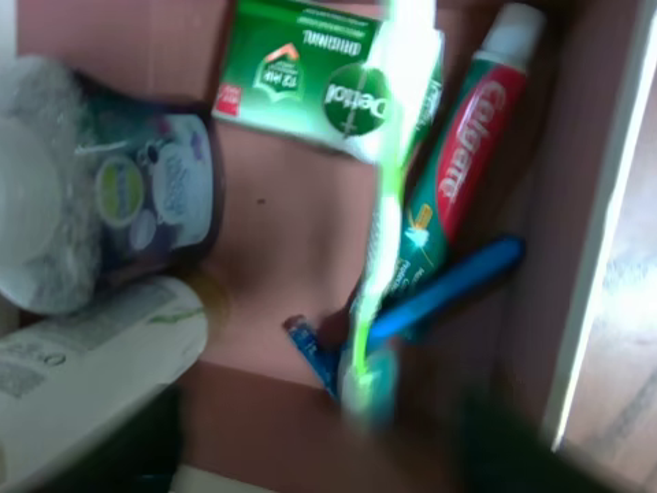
how far in front of the tool tip is the container at (277, 444), along the approach
Give it in cm. Just the number.
Answer: 6.2
Are my fingertips within 30 cm of the green packet? (yes/no)
Answer: Yes.
how much do i slide the jaws over and up or down so they're lined up on the container at (277, 444)
Give it in cm. Just the number. Use signs: + is right and up.
Answer: (-1.3, -8.5)
